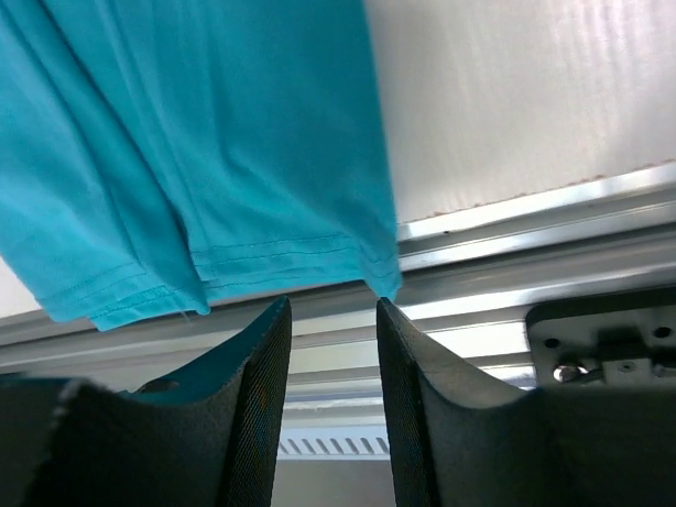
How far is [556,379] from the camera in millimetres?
200

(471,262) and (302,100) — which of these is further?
(471,262)

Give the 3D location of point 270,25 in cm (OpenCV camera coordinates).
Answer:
(-2.3, -7.8, 14.5)

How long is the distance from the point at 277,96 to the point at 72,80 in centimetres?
8.6

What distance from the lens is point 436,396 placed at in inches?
2.62

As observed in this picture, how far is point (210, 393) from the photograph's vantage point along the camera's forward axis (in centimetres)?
6.8

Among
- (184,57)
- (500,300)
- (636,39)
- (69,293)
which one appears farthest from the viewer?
(69,293)

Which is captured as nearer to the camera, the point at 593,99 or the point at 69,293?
the point at 593,99

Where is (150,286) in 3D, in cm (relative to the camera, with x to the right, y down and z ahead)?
(-9.3, 1.6, 21.0)

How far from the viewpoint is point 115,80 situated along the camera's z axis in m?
0.170

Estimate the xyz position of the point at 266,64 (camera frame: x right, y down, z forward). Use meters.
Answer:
(-0.026, -0.068, 0.152)

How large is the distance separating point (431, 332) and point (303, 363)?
0.087 meters

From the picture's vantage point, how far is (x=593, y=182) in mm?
156

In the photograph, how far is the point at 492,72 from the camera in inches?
5.59

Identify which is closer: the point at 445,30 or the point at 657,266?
the point at 445,30

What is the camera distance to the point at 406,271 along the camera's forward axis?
209 millimetres

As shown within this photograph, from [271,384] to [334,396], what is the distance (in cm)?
17.9

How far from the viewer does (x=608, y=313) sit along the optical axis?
0.179m

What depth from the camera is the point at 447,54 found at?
142 millimetres

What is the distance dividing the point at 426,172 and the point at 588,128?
0.188 feet

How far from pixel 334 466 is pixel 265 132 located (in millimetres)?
253

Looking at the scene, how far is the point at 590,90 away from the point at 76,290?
257mm

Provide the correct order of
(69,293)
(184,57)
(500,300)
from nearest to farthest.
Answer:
(184,57) → (500,300) → (69,293)
